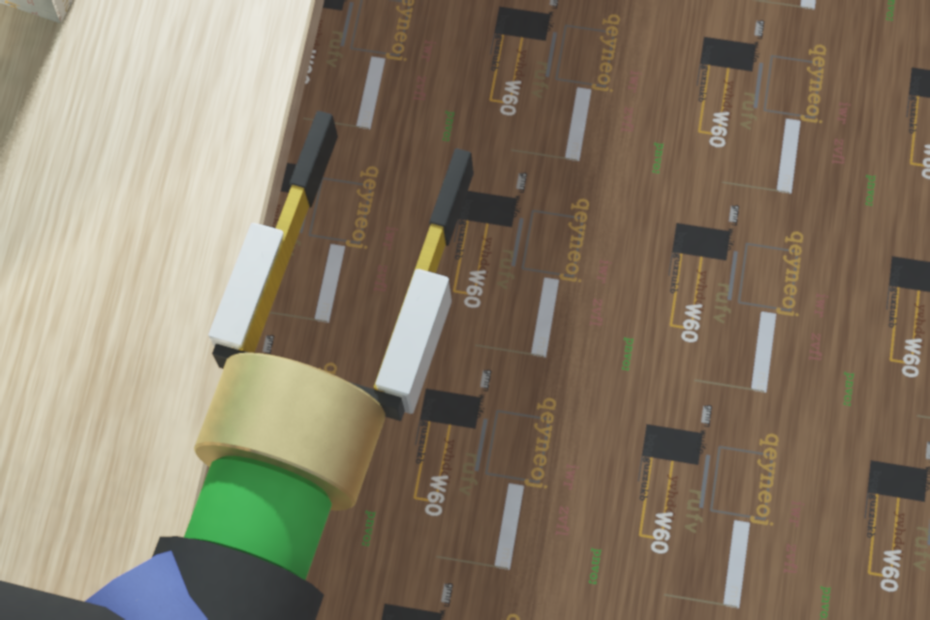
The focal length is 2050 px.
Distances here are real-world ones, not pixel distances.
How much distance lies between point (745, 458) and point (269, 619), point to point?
About 1166 millimeters.
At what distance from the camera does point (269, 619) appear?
About 869 millimeters.
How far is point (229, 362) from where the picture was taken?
About 921 millimeters.
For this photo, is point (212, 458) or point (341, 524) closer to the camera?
Point (212, 458).
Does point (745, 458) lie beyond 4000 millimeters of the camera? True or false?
False.
